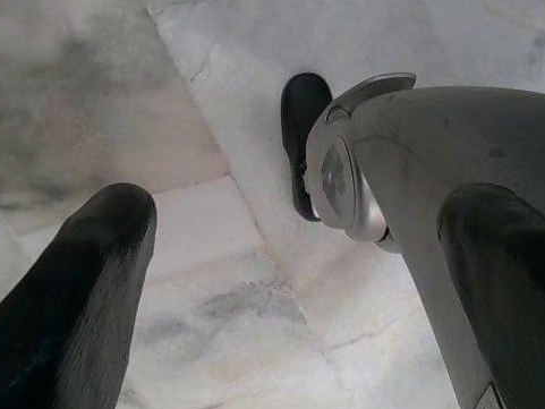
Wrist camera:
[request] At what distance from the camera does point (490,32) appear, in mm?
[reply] around 570 mm
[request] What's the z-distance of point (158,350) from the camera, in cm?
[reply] around 64.7 cm
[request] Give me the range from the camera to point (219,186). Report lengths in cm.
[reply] around 59.5 cm
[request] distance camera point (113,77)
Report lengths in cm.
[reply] around 55.4 cm
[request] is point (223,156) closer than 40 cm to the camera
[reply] no
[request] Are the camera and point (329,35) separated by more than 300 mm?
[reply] yes
